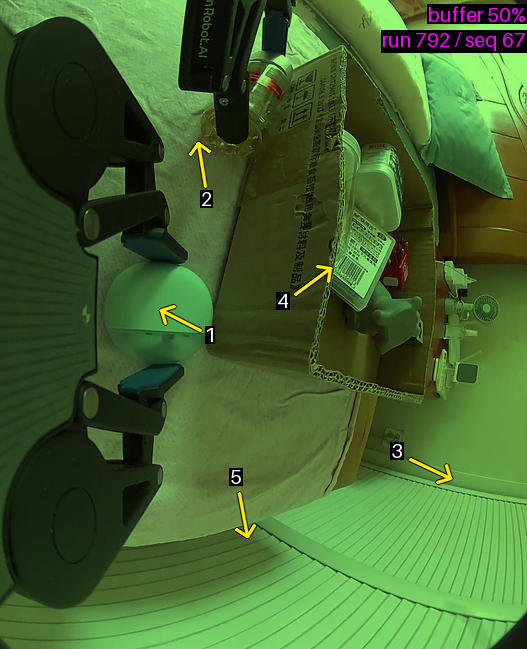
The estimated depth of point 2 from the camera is 168 millimetres.
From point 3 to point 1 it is 1228 millimetres.
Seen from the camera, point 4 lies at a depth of 124 millimetres.
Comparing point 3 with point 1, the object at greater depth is point 3.
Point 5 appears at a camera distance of 429 millimetres.
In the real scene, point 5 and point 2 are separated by 565 millimetres, point to point.
